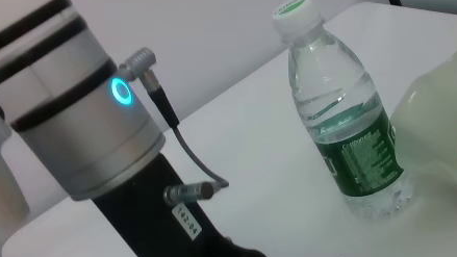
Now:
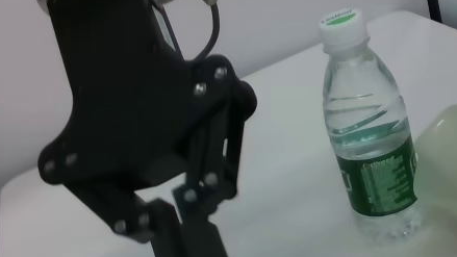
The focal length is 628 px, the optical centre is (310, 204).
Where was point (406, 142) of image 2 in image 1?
[380, 116]
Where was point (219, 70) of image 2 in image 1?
moved
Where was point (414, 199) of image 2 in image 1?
[400, 171]
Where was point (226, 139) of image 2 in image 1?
moved
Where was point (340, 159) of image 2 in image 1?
[320, 145]
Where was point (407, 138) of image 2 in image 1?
[381, 112]
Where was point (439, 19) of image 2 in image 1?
[399, 3]
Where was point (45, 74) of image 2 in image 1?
hidden
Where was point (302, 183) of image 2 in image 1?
[291, 182]
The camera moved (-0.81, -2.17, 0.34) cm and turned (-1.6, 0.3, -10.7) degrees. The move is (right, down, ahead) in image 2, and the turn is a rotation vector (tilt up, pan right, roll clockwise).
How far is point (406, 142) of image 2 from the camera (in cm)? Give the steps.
Match in image 1: (380, 116)
Lens distortion: small
With the camera's turn undone = (380, 116) rotated by (1.6, -0.3, 10.7) degrees = (394, 113)
Disparity in y = 113 − 142 = -29 px
Pixels from centre = 113 − 204 = -91 px
Depth = (focal length × move down − pixels from centre × move ahead) ÷ disparity = (628 × (-2.17) − (-91) × 0.34) ÷ (-29) = (-1362.76 − (-30.94)) ÷ (-29) = -1331.82 ÷ (-29) = 45.9 cm
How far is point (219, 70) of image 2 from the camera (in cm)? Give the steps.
Match in image 1: it moved, so can't triangulate
Depth ≈ 27.7 cm
